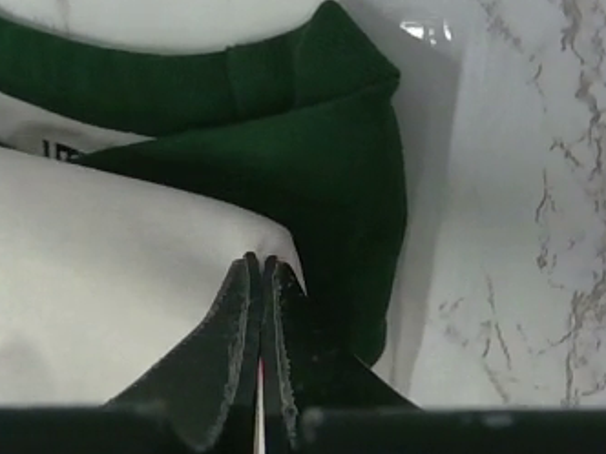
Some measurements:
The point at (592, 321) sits 15.8 cm from the camera.
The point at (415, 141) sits 16.4 cm from the camera.
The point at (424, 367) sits 18.1 cm from the camera.
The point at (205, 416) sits 7.5 cm from the camera.
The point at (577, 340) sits 16.1 cm from the camera.
